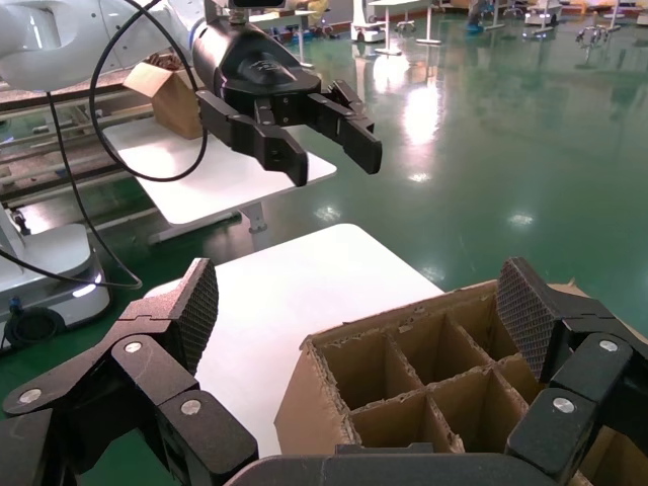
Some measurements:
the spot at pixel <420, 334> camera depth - 21.1 inches
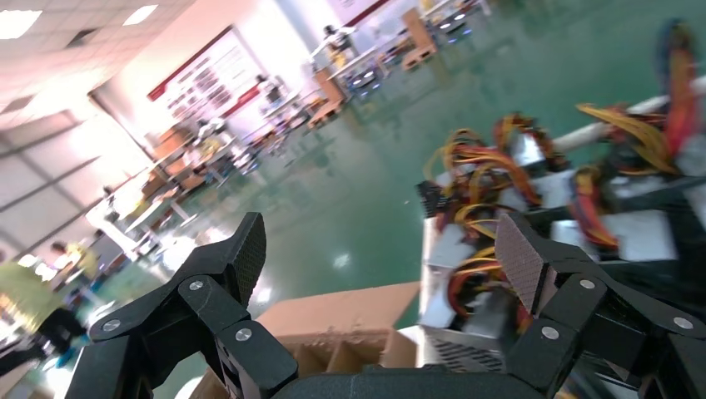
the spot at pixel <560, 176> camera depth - 16.1 inches
